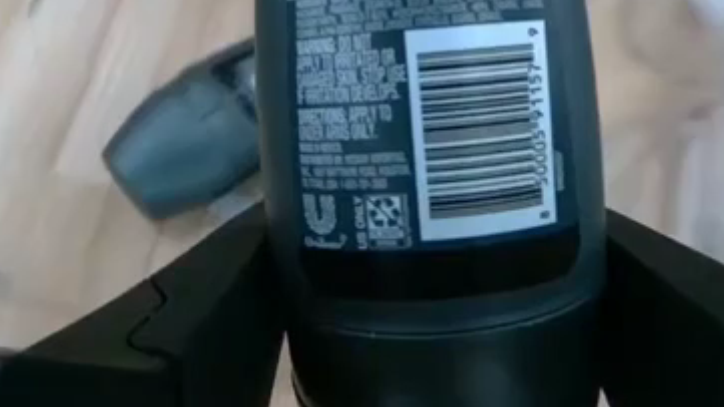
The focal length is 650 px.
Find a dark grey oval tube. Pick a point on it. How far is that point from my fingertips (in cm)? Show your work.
Where the fingertips would meet: pixel (432, 234), depth: about 11.0 cm
Dark grey oval tube: pixel (432, 163), depth: about 6.9 cm
Forward = object depth - fingertip depth = 6.9 - 11.0 = -4.1 cm
Right of the fingertips: about -0.4 cm
Down from the fingertips: about -1.5 cm
Distance = sqrt(forward^2 + right^2 + down^2) = sqrt((-4.1)^2 + (-0.4)^2 + (-1.5)^2) = 4.4 cm
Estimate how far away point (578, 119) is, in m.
0.075
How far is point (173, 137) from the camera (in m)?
0.217
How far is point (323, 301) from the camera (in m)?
0.076
